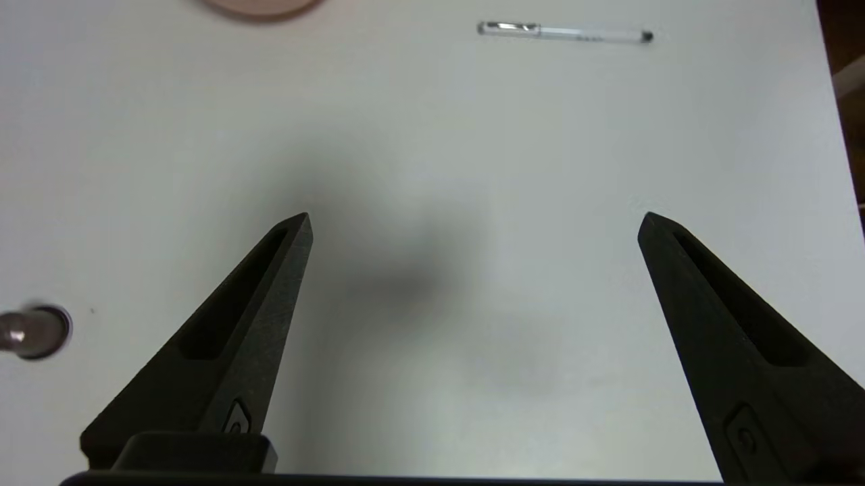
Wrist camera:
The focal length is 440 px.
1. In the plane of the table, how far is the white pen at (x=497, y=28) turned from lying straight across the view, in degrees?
2°
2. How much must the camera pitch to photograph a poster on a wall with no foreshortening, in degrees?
74°
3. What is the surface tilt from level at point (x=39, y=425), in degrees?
0°
